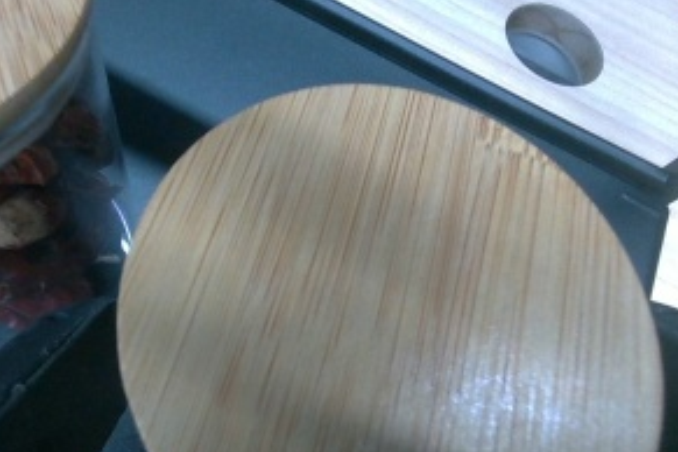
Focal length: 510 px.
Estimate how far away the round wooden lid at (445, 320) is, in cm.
5.4
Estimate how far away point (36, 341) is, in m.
0.072
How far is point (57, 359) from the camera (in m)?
0.069
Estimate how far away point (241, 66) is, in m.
0.184
